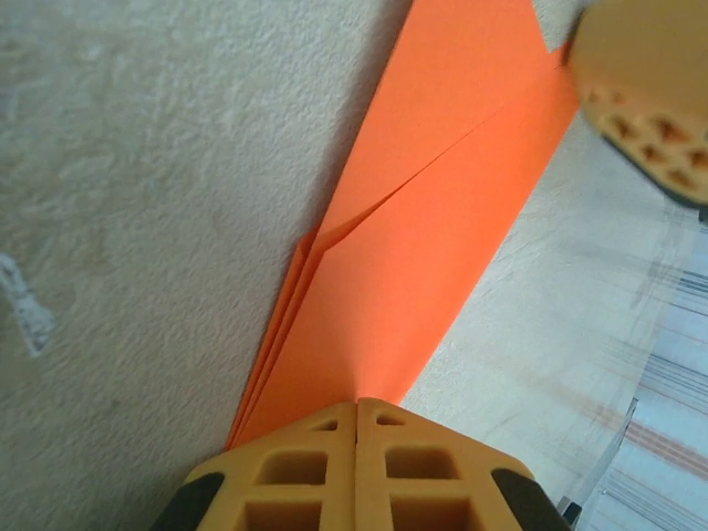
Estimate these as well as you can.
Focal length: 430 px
Please compute the straight-line distance between the point at (447, 41) and the point at (570, 200). I need it in centimeters. No need to be exact. Answer: Straight line: 9 cm.
Tell me the distance from the camera to the point at (267, 512). I need it in centimeters. No need to be exact. Answer: That's 6 cm.
Which one is more distant from the lens: the point at (449, 135) or the point at (570, 200)? Answer: That's the point at (570, 200).
depth check: the point at (553, 139) vs the point at (391, 217), which is farther Answer: the point at (553, 139)
What distance is there between the point at (430, 22) and the point at (553, 139)? I need it in centimeters. No need to be exact. Answer: Approximately 6 cm.
Taking depth into account, what's the distance between the point at (391, 217) and the point at (267, 512)? I need it in centimeters. No need to be exact. Answer: roughly 5 cm
